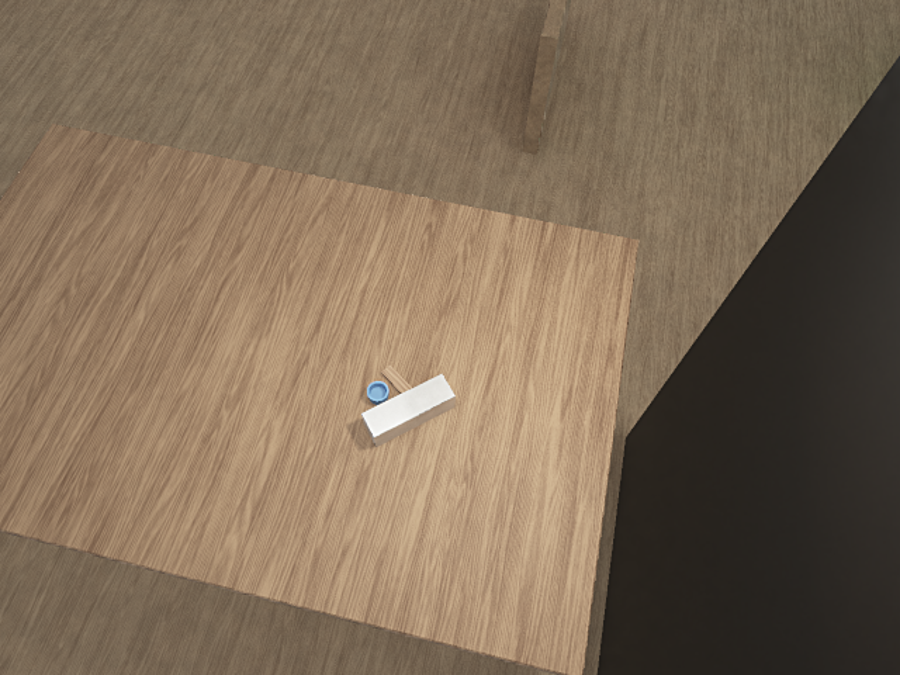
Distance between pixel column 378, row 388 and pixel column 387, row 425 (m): 0.09
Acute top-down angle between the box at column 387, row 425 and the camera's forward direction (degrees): 59
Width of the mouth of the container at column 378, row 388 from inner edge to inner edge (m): 0.03
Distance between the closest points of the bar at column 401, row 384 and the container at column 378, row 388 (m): 0.01
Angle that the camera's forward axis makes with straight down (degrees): 28
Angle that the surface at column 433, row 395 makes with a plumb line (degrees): 89
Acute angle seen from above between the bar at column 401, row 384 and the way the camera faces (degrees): 45
